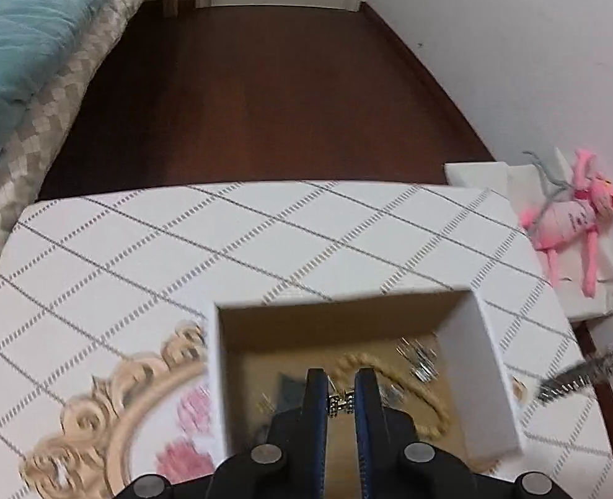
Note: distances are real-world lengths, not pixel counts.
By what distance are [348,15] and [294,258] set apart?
2.060 metres

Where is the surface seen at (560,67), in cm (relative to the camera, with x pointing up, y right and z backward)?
(48.8, 63.4, -73.9)

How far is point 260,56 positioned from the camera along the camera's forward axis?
1.419 m

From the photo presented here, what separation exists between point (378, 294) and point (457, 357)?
9.1cm

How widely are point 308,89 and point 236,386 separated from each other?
1.252m

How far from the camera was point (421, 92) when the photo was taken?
4.677 feet

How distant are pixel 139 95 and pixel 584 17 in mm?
1376

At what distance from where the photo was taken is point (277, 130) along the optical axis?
1.139m

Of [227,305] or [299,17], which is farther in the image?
[299,17]

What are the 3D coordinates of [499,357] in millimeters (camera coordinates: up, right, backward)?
(-68, 123, -215)

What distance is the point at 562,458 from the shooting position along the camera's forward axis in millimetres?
237

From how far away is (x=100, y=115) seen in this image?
110.4cm

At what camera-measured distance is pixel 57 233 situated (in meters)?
0.310

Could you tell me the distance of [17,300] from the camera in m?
0.264

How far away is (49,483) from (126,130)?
1.100 m

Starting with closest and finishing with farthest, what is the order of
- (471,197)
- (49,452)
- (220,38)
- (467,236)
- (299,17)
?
(49,452) < (467,236) < (471,197) < (220,38) < (299,17)

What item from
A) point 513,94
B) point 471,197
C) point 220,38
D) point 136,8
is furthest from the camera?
point 220,38

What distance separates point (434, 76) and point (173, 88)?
0.996 meters

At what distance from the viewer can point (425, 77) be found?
141.0cm

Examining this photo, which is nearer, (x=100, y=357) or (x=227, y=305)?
(x=227, y=305)

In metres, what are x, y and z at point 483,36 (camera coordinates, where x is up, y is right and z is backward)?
(0.714, 0.559, -1.010)

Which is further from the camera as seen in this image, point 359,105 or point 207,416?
point 359,105

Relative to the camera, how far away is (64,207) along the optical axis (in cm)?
32.8
